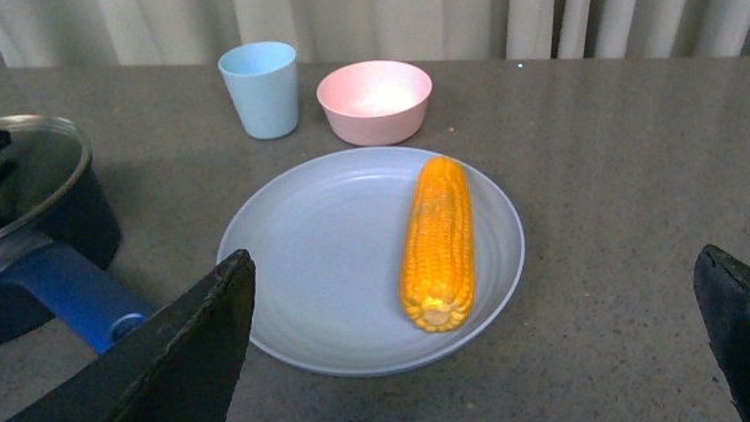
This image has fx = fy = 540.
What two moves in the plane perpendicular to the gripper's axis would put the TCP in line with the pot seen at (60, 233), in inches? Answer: 10.3 in left, 6.5 in down.
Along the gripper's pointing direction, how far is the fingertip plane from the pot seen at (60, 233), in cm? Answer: Approximately 20.5 cm.
